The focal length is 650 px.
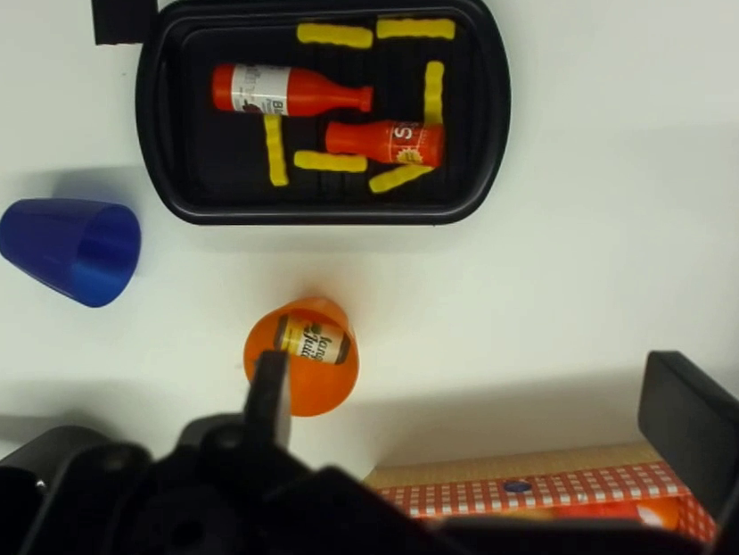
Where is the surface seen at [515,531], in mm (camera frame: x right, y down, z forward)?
(21, 37, 96)

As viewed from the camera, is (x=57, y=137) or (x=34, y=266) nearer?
(x=34, y=266)

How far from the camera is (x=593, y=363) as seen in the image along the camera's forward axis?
1.646 ft

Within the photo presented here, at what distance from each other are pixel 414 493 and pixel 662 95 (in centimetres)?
32.4

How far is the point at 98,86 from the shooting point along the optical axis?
1.581 ft

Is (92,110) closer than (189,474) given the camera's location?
No

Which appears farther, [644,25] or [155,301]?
[155,301]

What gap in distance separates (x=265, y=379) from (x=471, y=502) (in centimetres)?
35.1

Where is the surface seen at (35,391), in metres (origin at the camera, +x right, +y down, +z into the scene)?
(-0.285, 0.097, 0.543)

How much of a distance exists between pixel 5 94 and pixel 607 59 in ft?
1.438

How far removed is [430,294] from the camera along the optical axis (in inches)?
19.60

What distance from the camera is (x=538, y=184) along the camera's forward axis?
1.555 ft

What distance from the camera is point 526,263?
0.488 meters

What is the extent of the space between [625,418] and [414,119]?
279mm

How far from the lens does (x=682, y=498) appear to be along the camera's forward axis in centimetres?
47.0

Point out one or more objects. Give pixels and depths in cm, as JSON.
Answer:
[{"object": "blue cup", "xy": [71, 247], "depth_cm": 43.5}]

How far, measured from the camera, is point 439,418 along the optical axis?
0.521 m

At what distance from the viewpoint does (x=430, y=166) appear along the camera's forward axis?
460mm
